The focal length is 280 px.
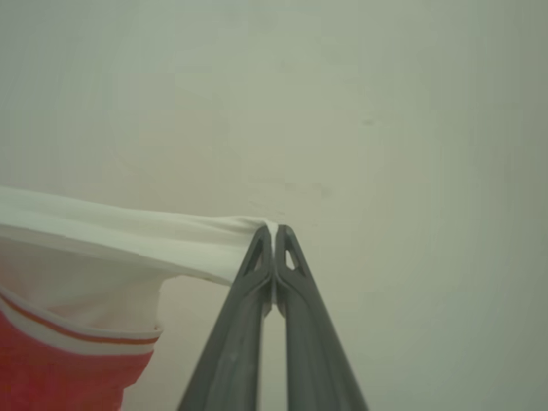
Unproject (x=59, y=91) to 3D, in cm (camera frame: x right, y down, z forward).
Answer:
(-32.3, -17.1, 43.8)

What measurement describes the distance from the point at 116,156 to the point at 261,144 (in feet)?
0.706

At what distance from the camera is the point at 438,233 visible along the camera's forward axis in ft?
1.257

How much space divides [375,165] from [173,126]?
0.298 m

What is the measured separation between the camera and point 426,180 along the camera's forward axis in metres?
0.396

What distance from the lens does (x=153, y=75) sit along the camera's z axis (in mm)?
433

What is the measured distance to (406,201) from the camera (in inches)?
15.52

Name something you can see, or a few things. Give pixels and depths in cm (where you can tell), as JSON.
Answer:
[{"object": "jersey", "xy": [63, 228]}, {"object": "pale blank wall", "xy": [432, 142], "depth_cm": 40.1}]

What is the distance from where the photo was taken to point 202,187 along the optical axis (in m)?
0.420

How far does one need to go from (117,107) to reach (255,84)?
204 mm

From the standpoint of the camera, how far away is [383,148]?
40.5 cm

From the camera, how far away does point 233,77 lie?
1.429 ft

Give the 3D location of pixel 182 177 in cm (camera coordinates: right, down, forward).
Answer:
(-13.3, -4.1, 42.0)

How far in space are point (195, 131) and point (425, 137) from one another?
334mm

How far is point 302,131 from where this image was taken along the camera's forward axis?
417mm
